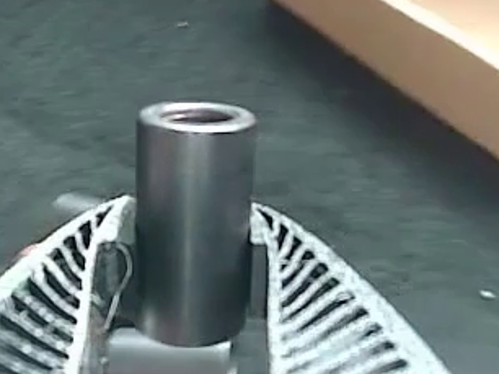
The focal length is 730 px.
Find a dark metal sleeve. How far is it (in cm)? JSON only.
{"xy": [198, 146], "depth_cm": 11.7}
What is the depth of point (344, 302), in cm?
10.6
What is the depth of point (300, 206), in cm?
25.2
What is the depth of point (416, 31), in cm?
25.6
